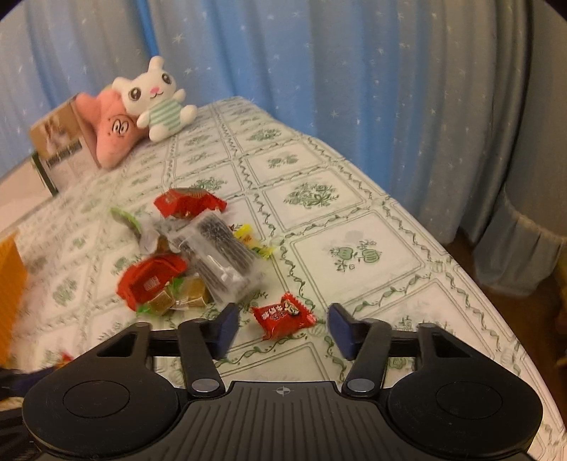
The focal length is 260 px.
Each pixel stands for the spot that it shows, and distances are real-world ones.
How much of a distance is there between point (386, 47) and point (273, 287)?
81.3 centimetres

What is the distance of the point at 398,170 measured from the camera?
961 millimetres

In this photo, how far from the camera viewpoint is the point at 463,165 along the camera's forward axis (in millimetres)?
797

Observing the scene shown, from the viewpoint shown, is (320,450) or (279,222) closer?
(320,450)

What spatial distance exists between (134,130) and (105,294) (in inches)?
16.44

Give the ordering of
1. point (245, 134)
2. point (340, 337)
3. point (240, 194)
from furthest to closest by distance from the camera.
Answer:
point (245, 134), point (240, 194), point (340, 337)

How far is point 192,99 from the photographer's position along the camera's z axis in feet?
2.031

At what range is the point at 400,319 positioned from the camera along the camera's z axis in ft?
0.515

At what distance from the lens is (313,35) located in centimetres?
56.9

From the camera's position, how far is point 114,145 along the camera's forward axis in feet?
1.397

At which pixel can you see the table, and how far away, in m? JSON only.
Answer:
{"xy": [319, 195], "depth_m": 0.261}

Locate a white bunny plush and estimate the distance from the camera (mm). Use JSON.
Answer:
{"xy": [154, 98], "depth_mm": 420}

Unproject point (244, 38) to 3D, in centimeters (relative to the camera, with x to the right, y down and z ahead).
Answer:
(-10.5, -57.4, 56.4)

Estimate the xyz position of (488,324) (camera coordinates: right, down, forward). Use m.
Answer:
(0.142, 0.054, 0.135)

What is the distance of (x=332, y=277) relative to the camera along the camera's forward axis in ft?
0.626

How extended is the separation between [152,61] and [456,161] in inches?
39.99

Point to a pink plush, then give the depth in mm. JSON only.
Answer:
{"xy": [113, 131], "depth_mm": 438}

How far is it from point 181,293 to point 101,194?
316 mm

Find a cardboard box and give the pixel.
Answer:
(62, 149)

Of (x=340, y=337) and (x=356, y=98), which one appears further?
(x=356, y=98)

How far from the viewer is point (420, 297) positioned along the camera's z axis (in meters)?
0.164
